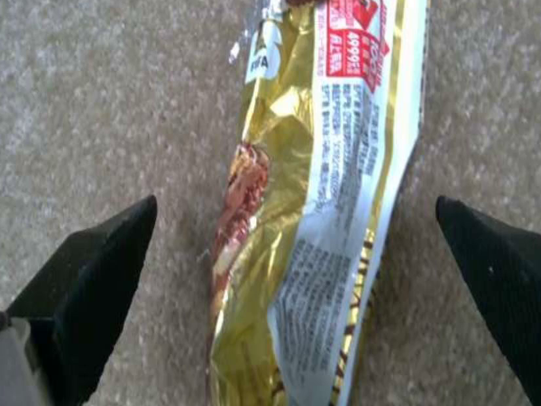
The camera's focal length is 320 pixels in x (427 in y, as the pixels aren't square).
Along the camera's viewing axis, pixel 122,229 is 9.5 centimeters out.
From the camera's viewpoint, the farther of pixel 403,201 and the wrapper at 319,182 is pixel 403,201.
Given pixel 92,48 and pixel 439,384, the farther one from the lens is pixel 92,48.
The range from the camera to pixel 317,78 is 11.4 centimeters.
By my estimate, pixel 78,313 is 7.4 centimeters from the camera.
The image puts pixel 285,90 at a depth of 11.5 centimeters.
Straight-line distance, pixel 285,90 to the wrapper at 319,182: 2.9 centimeters.
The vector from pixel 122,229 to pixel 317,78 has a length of 7.5 centimeters.
